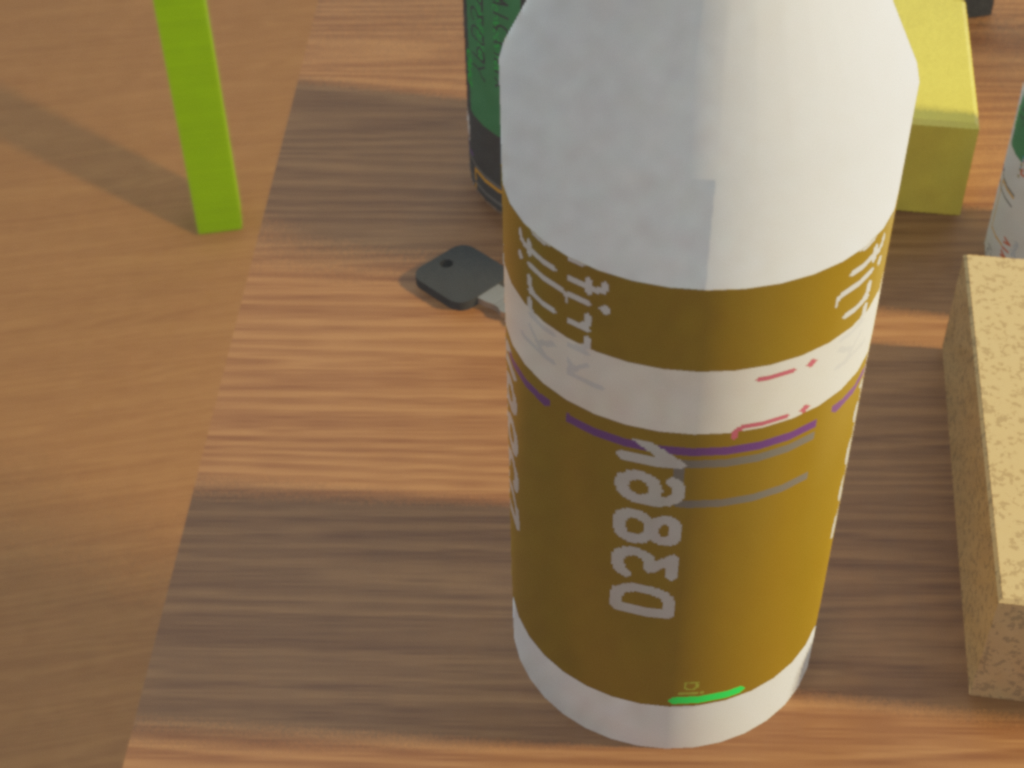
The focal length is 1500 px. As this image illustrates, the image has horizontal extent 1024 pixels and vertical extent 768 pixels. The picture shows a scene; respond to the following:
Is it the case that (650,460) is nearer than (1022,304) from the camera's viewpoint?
Yes

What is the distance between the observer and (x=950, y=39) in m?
0.469

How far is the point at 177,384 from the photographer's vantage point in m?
1.518

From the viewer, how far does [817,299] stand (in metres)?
0.241

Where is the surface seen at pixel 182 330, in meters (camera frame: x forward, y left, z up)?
(1.581, 0.348, 0.056)

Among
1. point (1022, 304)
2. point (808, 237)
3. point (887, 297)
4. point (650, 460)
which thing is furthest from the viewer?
point (887, 297)

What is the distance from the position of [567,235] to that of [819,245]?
0.039 meters

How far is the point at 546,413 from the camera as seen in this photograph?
0.269m

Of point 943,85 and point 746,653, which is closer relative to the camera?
point 746,653

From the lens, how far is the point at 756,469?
26.3cm

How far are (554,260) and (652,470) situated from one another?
0.142ft

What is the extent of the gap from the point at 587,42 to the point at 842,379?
0.078 metres

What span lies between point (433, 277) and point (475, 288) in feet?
0.044

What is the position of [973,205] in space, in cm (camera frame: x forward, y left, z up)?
(46.0, -14.2, 5.5)

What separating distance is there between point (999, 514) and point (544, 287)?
13.0 cm

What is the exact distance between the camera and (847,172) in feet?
0.741

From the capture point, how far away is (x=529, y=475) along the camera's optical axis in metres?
0.287

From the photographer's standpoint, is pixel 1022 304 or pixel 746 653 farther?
pixel 1022 304

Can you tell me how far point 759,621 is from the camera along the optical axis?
294 mm

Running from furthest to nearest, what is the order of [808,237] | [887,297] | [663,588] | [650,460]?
[887,297]
[663,588]
[650,460]
[808,237]

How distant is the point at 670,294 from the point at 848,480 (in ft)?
0.513

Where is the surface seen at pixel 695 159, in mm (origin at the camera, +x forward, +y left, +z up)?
(219, -27, 33)

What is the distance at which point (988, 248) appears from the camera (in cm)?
43.1
